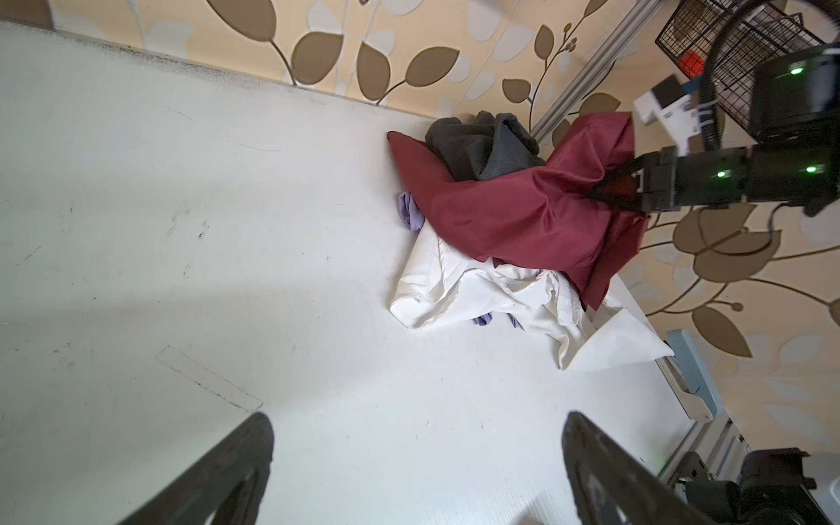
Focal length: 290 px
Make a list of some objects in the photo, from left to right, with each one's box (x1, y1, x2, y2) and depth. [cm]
white cloth: [390, 220, 673, 371]; 37.4 cm
purple cloth: [398, 191, 425, 231]; 43.0 cm
dark gray cloth: [426, 111, 545, 182]; 43.5 cm
black wire basket: [656, 0, 824, 130]; 51.8 cm
red object: [678, 49, 705, 79]; 50.9 cm

